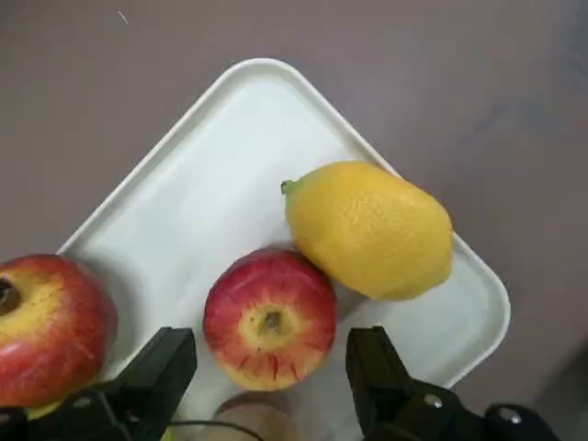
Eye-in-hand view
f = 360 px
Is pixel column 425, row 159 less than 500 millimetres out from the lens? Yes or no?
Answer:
Yes
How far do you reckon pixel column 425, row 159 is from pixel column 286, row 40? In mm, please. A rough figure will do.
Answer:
In the real scene, pixel column 425, row 159 and pixel column 286, row 40 are separated by 109 millimetres, point to point.
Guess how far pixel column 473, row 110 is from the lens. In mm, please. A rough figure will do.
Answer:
Looking through the camera, pixel column 473, row 110 is about 206 millimetres away.
